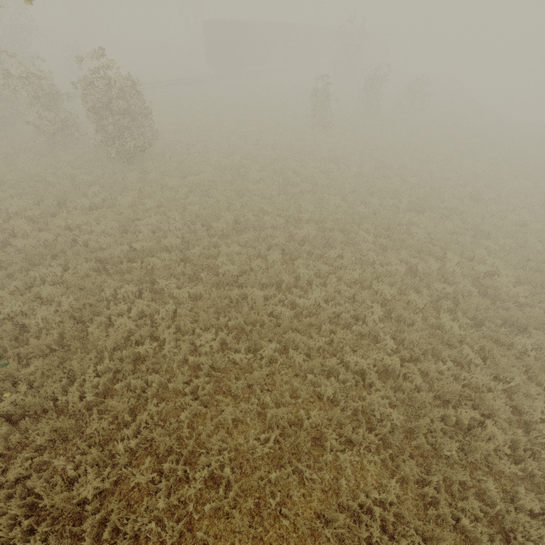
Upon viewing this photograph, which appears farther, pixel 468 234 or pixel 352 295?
pixel 468 234

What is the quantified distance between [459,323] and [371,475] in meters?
5.08

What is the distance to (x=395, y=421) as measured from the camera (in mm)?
5805

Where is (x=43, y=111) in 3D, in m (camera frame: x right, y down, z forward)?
(-11.57, -8.09, 13.73)

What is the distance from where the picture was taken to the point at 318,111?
19.4 meters

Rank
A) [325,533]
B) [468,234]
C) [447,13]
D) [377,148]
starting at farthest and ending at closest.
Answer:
[447,13] → [377,148] → [468,234] → [325,533]

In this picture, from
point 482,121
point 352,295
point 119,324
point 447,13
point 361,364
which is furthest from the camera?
point 447,13

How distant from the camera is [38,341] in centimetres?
652

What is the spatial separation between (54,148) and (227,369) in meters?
15.8

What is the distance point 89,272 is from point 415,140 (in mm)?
22001

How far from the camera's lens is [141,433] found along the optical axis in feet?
17.5

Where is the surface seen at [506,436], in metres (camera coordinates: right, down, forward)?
(4.83, 3.39, 5.63)

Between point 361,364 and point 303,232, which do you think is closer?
point 361,364

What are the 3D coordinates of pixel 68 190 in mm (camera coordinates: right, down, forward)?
(-8759, -3529, 11703)

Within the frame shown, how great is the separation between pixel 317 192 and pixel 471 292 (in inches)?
318

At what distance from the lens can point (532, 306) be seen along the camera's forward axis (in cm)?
884

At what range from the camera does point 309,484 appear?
510 cm

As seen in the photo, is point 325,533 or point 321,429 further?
point 321,429

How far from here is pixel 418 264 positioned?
33.0 ft

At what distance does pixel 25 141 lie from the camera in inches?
576

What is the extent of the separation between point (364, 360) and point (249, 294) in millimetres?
3686
